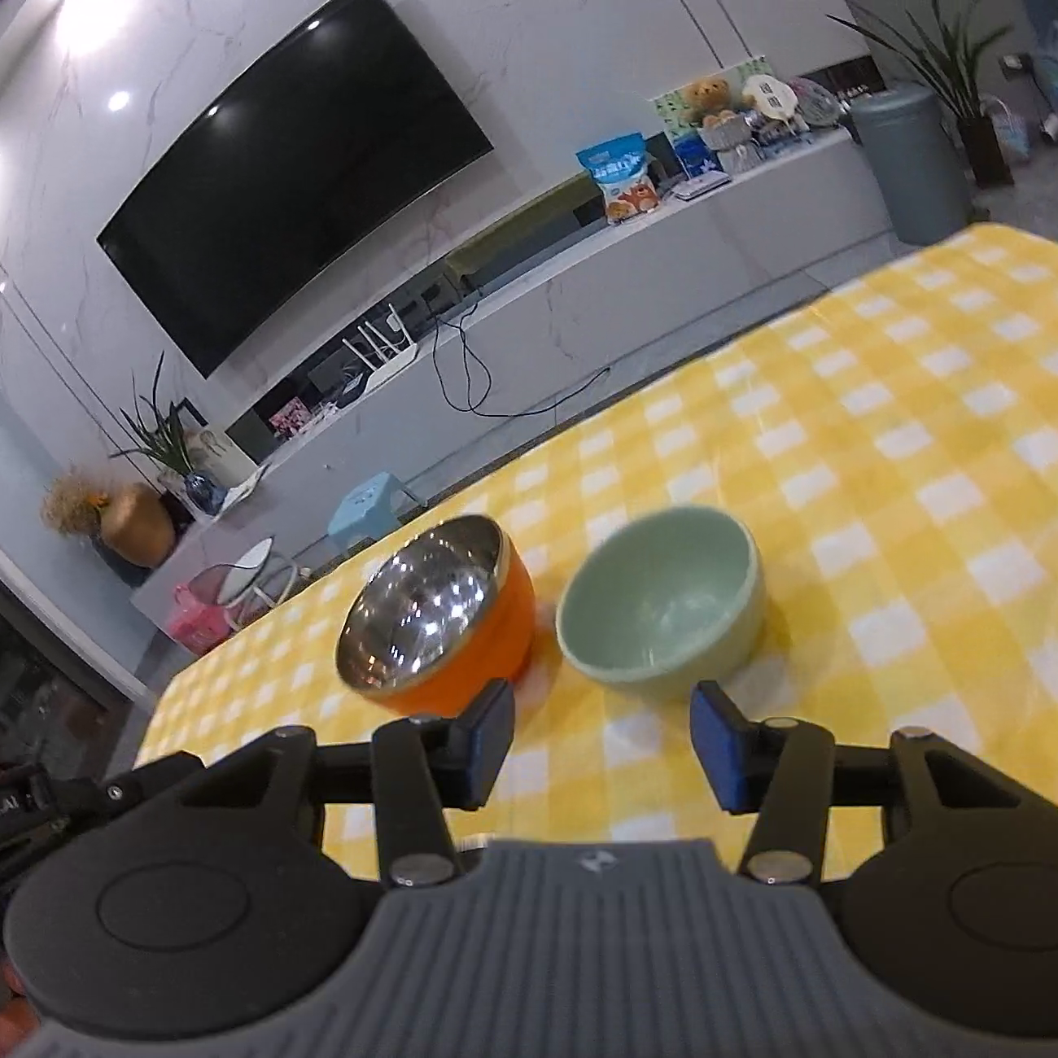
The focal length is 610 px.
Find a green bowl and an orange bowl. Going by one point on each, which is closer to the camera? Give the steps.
Green bowl: pixel (662, 603), depth ~ 30.0 cm
Orange bowl: pixel (438, 615), depth ~ 35.5 cm
Comparison: 30.0 < 35.5
Closer to the camera: green bowl
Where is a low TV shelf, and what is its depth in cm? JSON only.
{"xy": [531, 277], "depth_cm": 155.5}
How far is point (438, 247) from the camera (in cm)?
158.3
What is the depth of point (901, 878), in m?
0.050
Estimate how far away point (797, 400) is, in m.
0.386
